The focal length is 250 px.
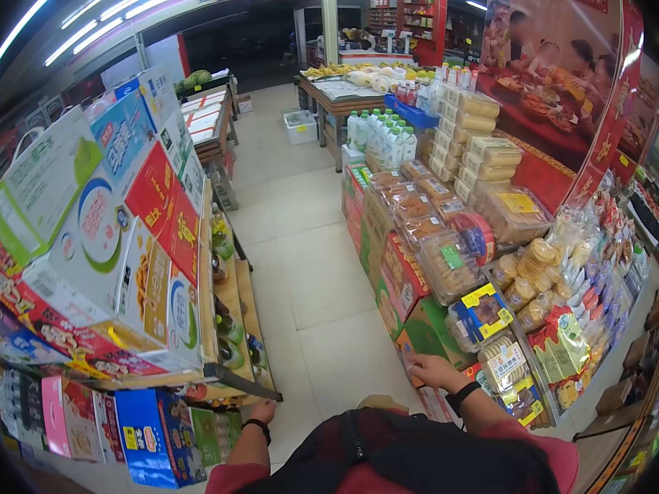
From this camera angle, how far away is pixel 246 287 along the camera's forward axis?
4.890ft

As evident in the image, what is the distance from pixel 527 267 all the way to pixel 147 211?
44.51 inches

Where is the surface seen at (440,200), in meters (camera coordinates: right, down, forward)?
(0.493, -0.204, 1.035)

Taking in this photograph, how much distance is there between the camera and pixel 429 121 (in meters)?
1.13

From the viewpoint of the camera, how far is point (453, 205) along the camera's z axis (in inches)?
39.95

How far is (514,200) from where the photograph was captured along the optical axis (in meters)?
0.76

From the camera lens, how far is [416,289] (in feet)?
3.12

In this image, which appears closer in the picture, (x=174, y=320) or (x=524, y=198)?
(x=174, y=320)

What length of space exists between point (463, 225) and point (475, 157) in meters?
0.29

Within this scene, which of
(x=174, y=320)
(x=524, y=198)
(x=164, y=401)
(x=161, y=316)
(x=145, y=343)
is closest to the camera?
(x=145, y=343)

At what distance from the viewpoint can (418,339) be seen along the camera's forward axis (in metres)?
0.97

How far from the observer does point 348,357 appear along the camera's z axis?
137.3cm

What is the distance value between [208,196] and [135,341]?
82.3 centimetres

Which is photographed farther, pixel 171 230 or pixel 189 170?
pixel 189 170

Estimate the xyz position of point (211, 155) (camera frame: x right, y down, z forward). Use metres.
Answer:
(-0.840, -0.645, 1.573)

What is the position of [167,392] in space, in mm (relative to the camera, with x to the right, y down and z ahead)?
(-555, 502, 626)

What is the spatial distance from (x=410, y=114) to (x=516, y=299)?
106.0 cm

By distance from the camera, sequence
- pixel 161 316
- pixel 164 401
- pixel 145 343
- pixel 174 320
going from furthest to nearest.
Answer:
pixel 164 401 > pixel 174 320 > pixel 161 316 > pixel 145 343

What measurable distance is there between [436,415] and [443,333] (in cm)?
57.9

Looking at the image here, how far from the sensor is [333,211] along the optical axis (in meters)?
1.91

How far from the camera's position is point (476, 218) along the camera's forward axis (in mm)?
830

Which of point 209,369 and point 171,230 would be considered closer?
point 209,369

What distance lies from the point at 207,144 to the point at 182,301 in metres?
1.36
